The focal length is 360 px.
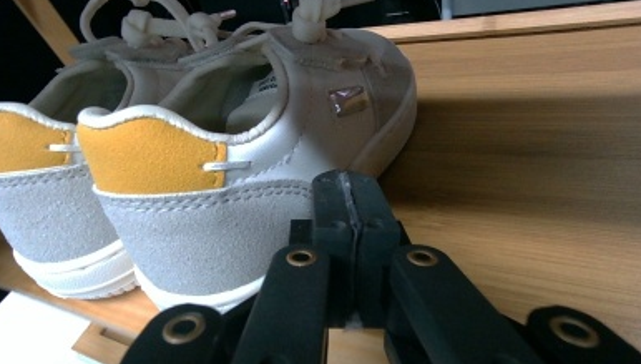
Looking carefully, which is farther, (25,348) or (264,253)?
(25,348)

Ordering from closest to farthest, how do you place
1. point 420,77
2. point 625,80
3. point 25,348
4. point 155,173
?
point 155,173 < point 625,80 < point 420,77 < point 25,348

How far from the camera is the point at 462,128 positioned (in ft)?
0.537

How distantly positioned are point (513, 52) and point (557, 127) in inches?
2.62

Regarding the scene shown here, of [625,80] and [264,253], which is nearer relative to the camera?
[264,253]

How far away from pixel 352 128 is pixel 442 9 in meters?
1.691

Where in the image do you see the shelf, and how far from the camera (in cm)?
(538, 170), 13.8 cm

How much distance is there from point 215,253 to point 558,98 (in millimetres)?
161

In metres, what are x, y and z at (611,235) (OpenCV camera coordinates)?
(0.089, 0.016, 0.113)

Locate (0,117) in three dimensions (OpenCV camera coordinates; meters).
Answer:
(-0.093, -0.019, 0.101)

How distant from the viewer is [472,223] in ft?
0.418

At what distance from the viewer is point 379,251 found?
0.073 meters

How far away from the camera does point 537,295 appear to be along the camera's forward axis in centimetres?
10.5

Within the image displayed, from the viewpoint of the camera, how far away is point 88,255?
0.129 metres

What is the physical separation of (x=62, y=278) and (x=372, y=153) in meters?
0.123

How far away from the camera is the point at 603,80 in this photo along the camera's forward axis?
0.165m

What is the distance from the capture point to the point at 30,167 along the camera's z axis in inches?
4.31

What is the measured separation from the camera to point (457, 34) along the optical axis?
0.220m
